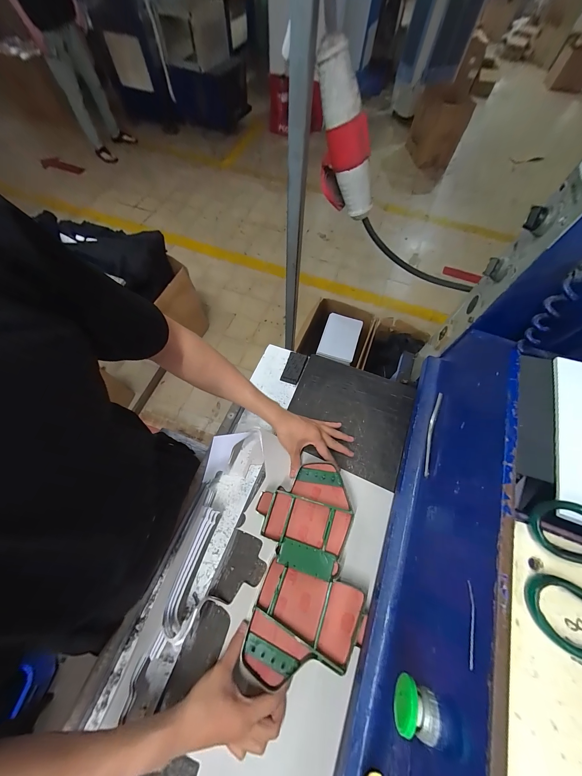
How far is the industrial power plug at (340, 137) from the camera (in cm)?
45.5
